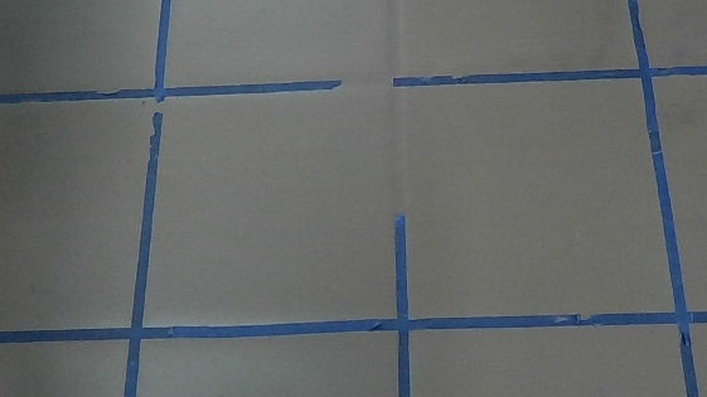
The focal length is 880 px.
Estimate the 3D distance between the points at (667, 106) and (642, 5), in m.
0.113
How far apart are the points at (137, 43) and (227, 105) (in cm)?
12.5
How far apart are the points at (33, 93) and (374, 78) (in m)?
0.350
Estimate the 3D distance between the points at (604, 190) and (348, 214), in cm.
24.2
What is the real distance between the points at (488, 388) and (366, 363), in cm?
10.8
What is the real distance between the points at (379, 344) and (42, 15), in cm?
50.0
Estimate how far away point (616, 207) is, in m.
0.821
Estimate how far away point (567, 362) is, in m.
0.767
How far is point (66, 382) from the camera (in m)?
0.778
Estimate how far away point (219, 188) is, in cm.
84.8
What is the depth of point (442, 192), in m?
0.834
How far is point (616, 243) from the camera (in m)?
0.805
